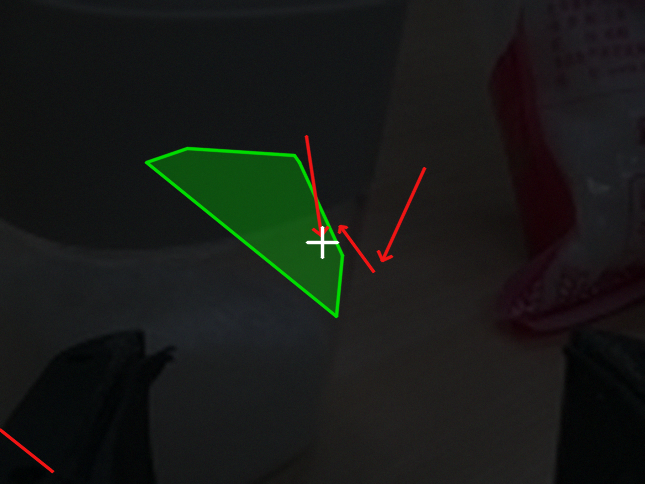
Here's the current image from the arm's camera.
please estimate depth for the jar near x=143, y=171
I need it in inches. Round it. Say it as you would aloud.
Five inches
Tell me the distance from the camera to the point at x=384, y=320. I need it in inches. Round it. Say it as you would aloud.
Ten inches
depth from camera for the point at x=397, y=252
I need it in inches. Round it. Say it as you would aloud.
Eleven inches
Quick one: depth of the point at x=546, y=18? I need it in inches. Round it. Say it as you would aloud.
Eleven inches
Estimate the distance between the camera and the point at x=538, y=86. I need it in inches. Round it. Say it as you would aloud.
Eleven inches
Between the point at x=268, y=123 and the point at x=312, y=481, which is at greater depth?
The point at x=312, y=481
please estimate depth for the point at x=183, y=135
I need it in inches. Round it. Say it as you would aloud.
Five inches
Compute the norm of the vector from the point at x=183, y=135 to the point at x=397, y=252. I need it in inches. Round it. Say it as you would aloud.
Six inches
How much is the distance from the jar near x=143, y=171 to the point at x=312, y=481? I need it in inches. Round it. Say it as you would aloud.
Four inches
